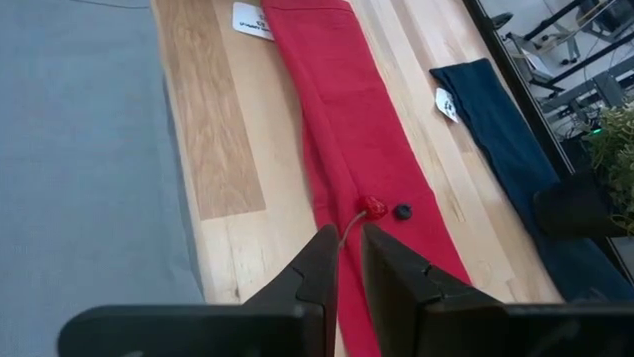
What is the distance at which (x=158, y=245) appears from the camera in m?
0.178

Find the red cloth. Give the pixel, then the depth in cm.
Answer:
[346,117], 29.5 cm

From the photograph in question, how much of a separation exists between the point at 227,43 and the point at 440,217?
0.250m

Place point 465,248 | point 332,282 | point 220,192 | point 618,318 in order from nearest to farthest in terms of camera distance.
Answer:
point 618,318 < point 332,282 < point 220,192 < point 465,248

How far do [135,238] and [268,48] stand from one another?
0.199 meters

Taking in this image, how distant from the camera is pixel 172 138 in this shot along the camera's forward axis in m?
0.216

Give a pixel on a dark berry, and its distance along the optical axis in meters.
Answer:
(403, 210), 0.284 meters

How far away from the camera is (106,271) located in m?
0.162

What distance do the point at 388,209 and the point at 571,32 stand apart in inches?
172.78

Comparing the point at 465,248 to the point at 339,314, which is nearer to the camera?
the point at 339,314

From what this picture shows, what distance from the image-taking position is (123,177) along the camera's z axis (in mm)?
184

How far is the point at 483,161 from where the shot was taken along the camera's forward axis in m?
0.406

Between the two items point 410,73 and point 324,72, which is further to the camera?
point 410,73

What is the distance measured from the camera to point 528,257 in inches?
14.67

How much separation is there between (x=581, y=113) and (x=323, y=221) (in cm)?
344.4

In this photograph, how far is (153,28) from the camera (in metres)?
0.223

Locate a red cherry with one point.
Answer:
[375,206]

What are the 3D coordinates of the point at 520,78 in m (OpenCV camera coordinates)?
(0.339, -0.166, 0.534)

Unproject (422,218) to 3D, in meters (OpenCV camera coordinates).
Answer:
(0.098, 0.037, 0.299)

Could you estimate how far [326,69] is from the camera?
30.3 cm
